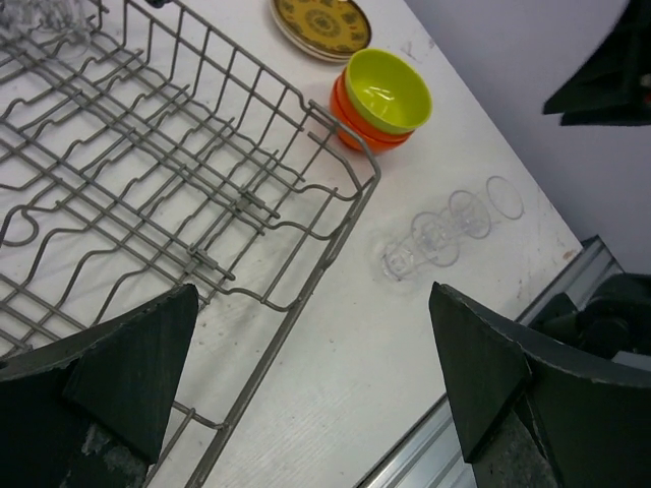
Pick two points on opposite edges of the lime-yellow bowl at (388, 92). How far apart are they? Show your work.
Actual size ≈ 11.2 cm
Opposite edges: (350, 60), (423, 123)
Apparent size = √((423 - 350)² + (123 - 60)²) = 96 px
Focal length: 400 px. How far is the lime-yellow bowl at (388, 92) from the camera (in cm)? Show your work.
Distance from the camera = focal length × actual size / apparent size = 400 × 11.2 / 96 = 46.7 cm
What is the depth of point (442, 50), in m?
0.769
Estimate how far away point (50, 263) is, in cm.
30.7
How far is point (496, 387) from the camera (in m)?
0.090
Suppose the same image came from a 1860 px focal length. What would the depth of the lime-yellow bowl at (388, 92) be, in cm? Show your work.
Distance from the camera = focal length × actual size / apparent size = 1860 × 11.2 / 96 = 217.0 cm
